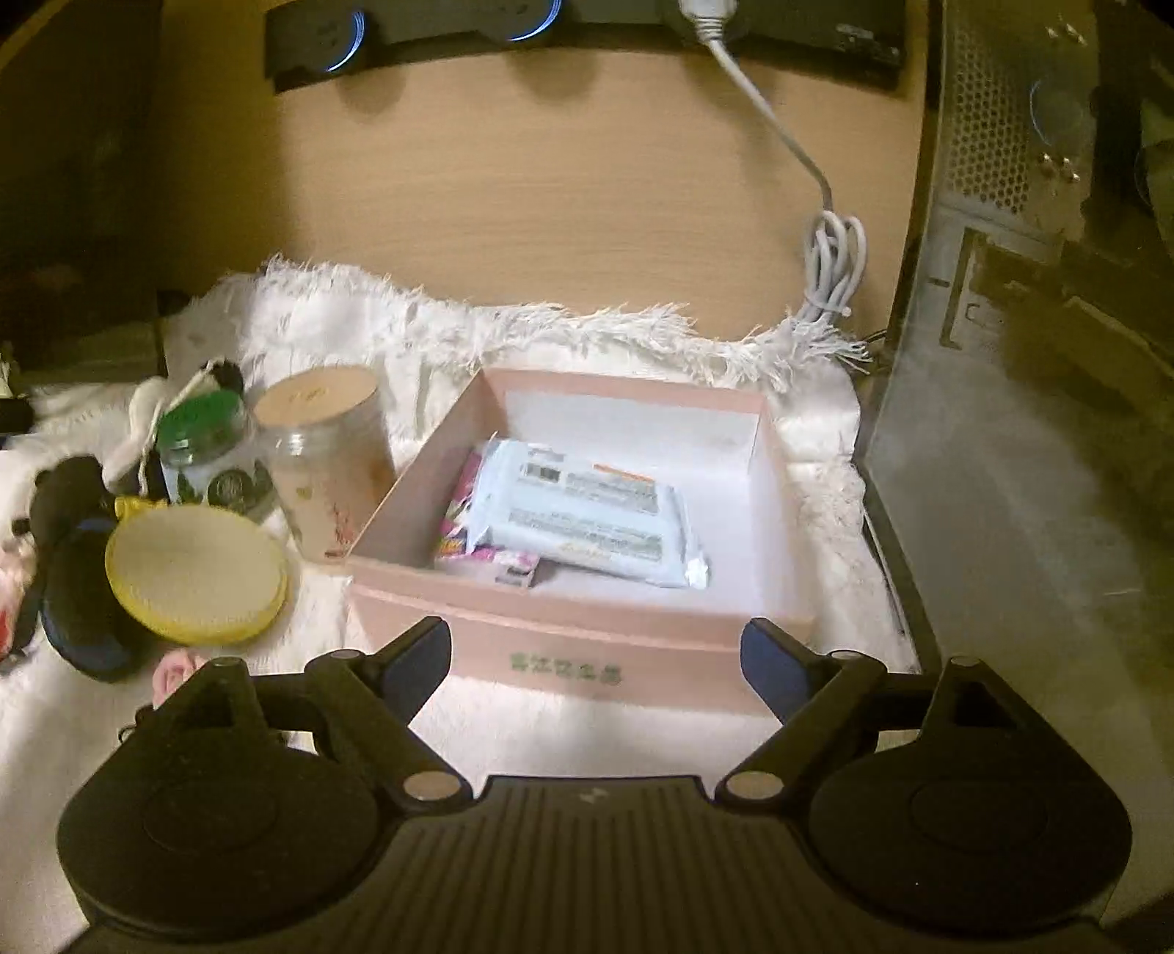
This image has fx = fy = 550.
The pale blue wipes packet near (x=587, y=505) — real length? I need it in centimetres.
13.0 cm.
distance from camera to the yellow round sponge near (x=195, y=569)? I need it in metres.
0.241 m.
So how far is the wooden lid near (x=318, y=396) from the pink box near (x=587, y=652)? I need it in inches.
7.4 in.
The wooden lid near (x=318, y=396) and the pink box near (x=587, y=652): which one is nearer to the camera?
The pink box.
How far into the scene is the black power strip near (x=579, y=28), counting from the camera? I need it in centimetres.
27.1 cm.
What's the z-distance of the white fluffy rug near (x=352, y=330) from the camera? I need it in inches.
15.0 in.
